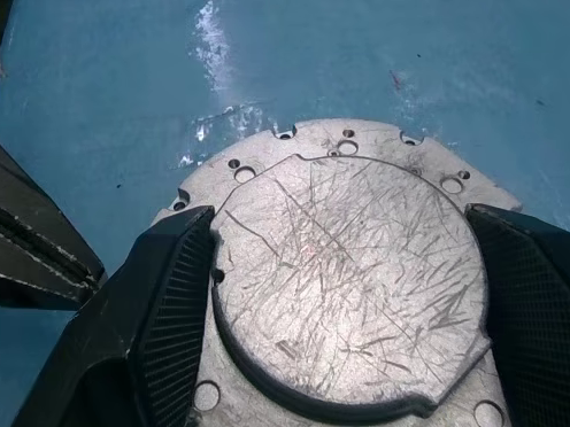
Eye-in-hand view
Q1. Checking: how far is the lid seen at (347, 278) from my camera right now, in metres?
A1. That's 0.088 m.

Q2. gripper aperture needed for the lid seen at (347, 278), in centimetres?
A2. My estimate is 5.1 cm.

